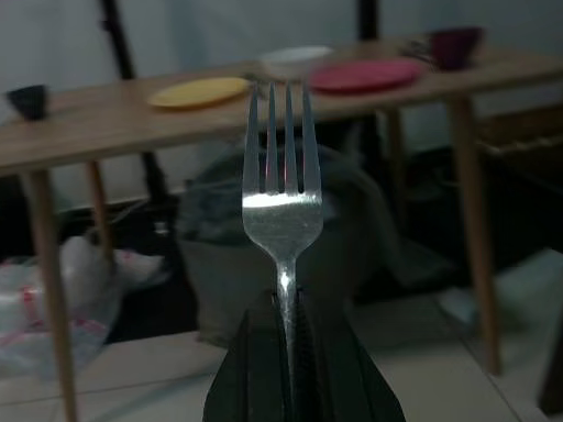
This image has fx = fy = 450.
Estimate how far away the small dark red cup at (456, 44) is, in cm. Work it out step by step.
Physical span ≈ 6.8 cm
Opposite edges: (455, 29), (459, 68)
Span in pixels = √((459 - 455)² + (68 - 29)²) = 39 px
Distance from the camera = focal length · physical span / span in pixels = 450 · 6.8 / 39 = 78.5 cm
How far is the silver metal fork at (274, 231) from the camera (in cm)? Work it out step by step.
Physical span ≈ 1.9 cm
Opposite edges: (246, 233), (321, 230)
Span in pixels = √((321 - 246)² + (233 - 230)²) = 75 px
Distance from the camera = focal length · physical span / span in pixels = 450 · 1.9 / 75 = 11.4 cm
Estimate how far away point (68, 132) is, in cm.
80.9
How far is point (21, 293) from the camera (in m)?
1.196
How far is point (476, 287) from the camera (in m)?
0.893
